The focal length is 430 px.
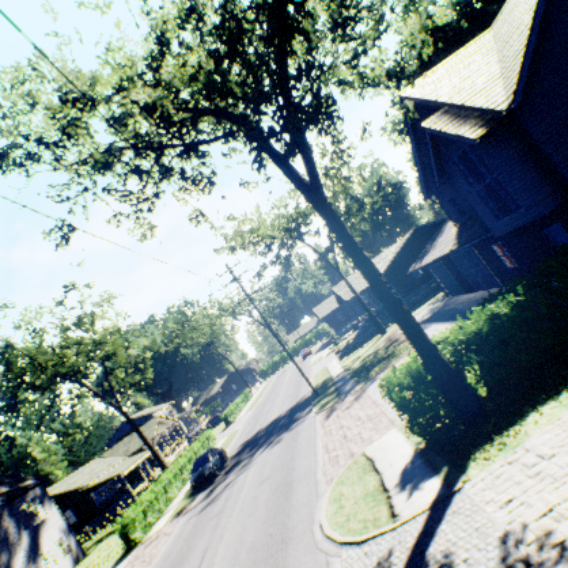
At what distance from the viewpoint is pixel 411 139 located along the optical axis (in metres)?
23.2

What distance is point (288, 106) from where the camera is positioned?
11.1 meters

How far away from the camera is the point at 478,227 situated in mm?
21533

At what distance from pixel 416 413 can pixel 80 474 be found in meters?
53.6

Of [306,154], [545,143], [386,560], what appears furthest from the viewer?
[545,143]

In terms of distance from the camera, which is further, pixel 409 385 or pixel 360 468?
pixel 360 468

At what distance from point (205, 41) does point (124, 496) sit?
5198 cm

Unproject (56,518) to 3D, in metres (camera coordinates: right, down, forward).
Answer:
(-18.12, 18.77, 34.38)

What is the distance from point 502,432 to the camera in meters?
10.1

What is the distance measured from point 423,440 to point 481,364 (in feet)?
9.23

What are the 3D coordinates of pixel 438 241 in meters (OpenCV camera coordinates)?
(11.38, -3.09, 31.90)

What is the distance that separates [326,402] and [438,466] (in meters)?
17.0

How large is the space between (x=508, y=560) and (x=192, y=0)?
1465 cm

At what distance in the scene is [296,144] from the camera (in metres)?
11.8

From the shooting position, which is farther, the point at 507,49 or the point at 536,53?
the point at 507,49

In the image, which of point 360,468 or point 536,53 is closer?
point 360,468

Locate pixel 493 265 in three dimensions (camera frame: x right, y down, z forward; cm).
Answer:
(1197, -100, 2461)

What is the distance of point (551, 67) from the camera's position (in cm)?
1602

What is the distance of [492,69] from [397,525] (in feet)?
58.9

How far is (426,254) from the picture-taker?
33.1 metres

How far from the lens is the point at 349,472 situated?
45.4ft

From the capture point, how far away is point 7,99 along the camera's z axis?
13533 mm

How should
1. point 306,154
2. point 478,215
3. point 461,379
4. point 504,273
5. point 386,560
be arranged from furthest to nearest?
point 504,273 > point 478,215 > point 306,154 > point 461,379 > point 386,560
